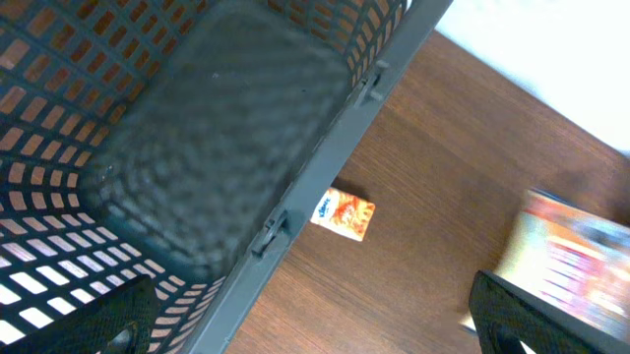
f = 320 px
Prompt: Compare the depth of point (212, 56) and point (74, 74); which is closer to the camera? Format: JSON
Response: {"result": "point (74, 74)"}

Prompt: 100 mm: is point (26, 77) farther than that from the camera? Format: JSON
Response: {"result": true}

Prompt: Where along the depth axis is point (212, 94), counting from the camera? [mm] Format: JSON
Response: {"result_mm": 437}

Prompt: From this vantage point, how far off is point (510, 183)? [mm] Format: JSON
Response: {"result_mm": 468}

Prompt: Camera distance of point (490, 164)? [mm] Format: JSON
Response: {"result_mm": 470}

Prompt: How far is point (157, 106) from me, looking through this camera? [mm] Format: JSON
Response: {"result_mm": 429}

